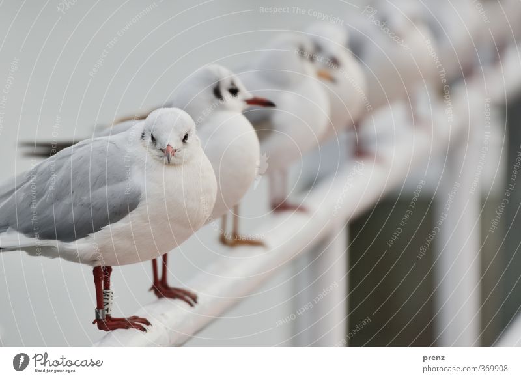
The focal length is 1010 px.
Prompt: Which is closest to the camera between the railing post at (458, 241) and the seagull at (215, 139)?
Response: The seagull.

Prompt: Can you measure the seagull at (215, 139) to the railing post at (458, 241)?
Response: 597 mm.

